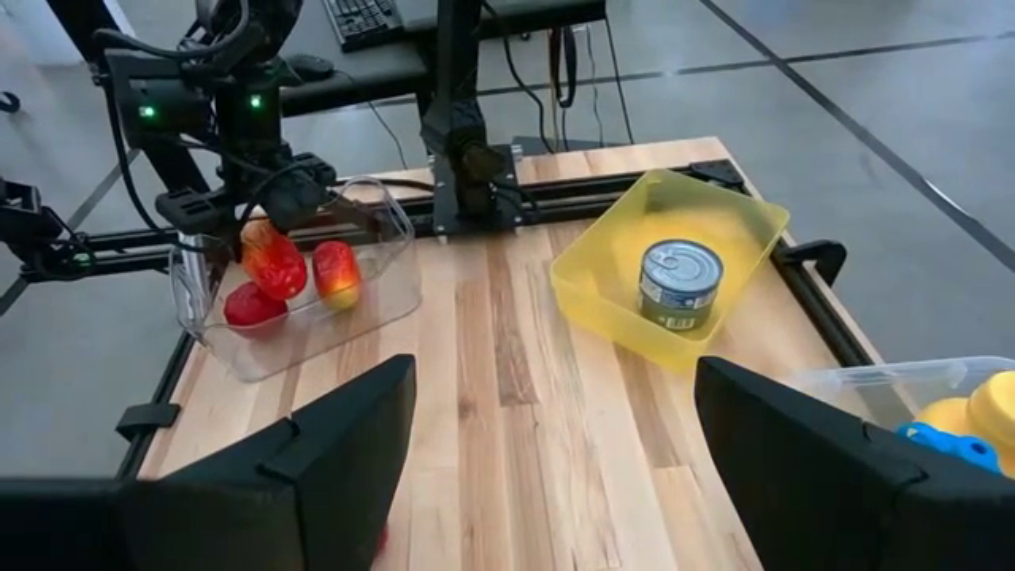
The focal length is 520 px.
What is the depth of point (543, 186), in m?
0.772
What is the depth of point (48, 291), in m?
1.960
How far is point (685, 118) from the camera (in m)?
2.642
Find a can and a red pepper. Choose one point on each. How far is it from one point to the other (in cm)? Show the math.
Can: pixel (682, 267), depth ≈ 56.6 cm
Red pepper: pixel (273, 262), depth ≈ 56.2 cm
Offset across the image ≈ 44.7 cm
Depth offset = 56.6 - 56.2 = 0.4 cm
Total distance = √(offset across the image² + depth offset²) = √(44.7² + 0.4²) = 44.7 cm
